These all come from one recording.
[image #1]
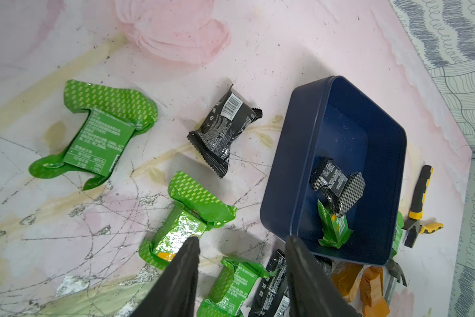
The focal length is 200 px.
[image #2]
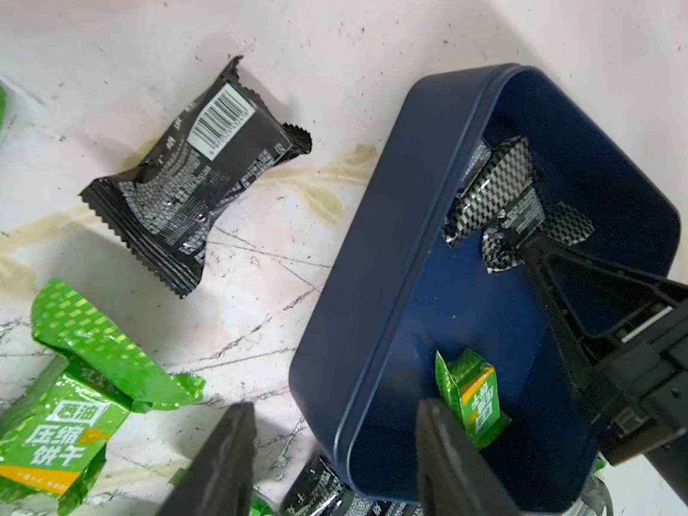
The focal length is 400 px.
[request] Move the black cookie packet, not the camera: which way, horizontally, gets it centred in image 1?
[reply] left
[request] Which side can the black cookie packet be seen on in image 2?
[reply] left
